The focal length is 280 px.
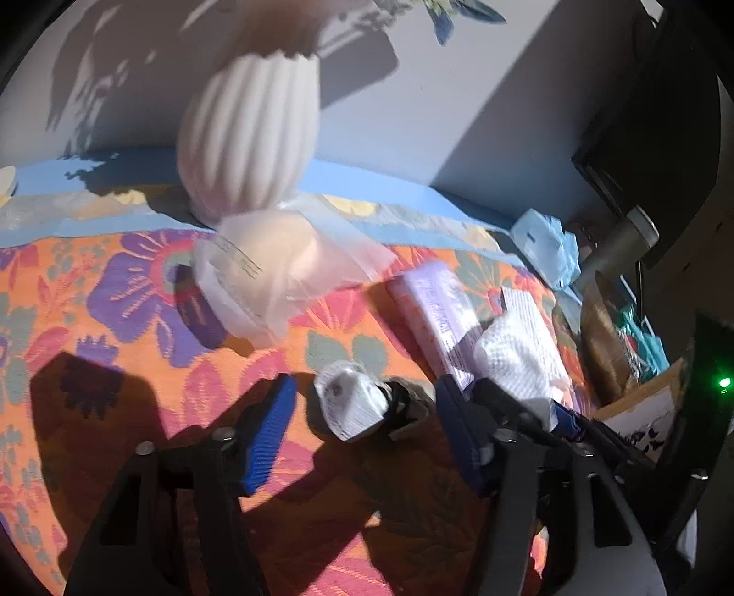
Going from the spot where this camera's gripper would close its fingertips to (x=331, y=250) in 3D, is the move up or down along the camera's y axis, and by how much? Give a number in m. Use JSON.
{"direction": "up", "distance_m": 0.064}

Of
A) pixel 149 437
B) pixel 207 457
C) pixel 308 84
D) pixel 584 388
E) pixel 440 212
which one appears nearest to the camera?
pixel 207 457

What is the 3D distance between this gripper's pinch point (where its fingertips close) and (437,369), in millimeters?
47

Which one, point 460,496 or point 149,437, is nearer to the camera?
point 149,437

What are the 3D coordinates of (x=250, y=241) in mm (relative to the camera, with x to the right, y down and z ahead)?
(-50, -28, 114)

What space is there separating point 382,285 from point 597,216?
62.5cm

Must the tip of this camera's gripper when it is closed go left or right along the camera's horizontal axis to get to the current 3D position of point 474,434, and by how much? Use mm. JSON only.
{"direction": "right", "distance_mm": 35}

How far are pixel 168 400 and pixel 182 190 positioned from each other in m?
0.16

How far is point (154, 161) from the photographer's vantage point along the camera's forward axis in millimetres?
183

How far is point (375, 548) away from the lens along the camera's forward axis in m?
0.09

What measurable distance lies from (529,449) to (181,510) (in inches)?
5.06

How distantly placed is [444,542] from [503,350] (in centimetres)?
11.0

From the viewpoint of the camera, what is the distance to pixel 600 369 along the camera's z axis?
22.0 centimetres

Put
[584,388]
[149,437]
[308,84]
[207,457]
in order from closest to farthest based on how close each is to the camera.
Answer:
1. [207,457]
2. [149,437]
3. [308,84]
4. [584,388]

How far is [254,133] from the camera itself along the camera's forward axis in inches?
4.50

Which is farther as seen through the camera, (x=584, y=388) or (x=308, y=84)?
(x=584, y=388)

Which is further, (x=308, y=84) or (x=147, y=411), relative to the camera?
(x=308, y=84)

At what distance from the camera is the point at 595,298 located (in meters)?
0.24

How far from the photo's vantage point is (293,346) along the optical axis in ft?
0.45

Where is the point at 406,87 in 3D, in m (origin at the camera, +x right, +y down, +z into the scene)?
(0.043, -0.226, 0.225)

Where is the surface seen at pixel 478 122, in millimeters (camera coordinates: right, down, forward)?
(140, -226, 272)

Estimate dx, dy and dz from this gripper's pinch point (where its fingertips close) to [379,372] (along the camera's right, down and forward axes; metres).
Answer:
(0.008, 0.000, 0.018)

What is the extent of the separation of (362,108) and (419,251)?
16.7 centimetres

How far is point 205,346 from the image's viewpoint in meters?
0.12

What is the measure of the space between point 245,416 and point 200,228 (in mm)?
130

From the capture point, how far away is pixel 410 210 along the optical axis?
27.5 cm

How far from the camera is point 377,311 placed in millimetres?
173
